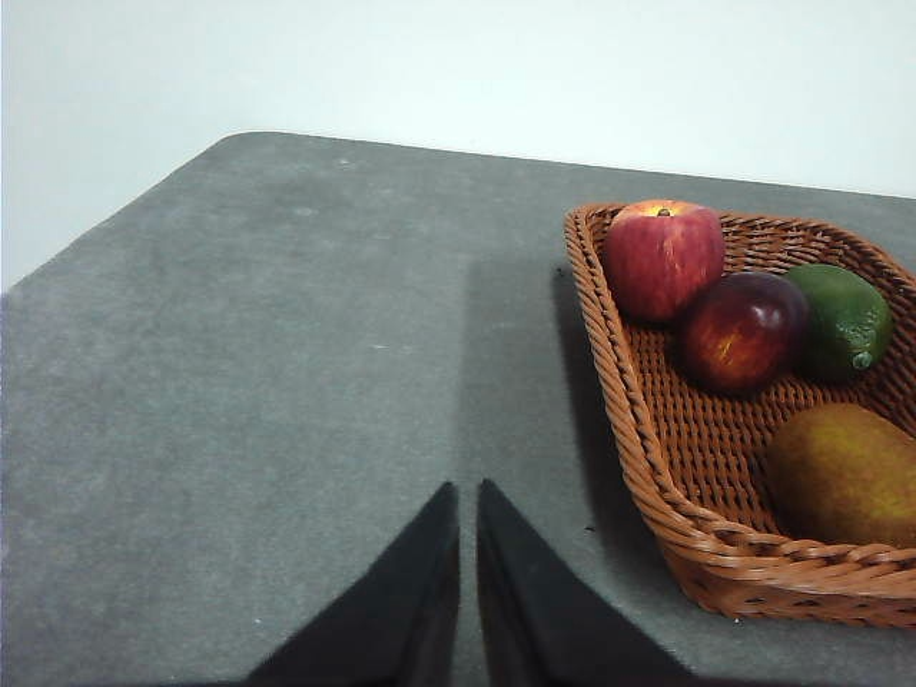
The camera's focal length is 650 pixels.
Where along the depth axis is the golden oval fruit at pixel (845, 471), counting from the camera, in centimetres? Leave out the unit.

24.4

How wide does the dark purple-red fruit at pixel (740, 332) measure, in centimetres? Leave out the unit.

6.9

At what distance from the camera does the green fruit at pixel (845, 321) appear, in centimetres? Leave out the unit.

33.7

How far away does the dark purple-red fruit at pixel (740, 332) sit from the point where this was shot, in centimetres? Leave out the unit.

31.8

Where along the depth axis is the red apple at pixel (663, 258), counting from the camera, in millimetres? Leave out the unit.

363

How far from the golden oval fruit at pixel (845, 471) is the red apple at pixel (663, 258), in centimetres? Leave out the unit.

15.6

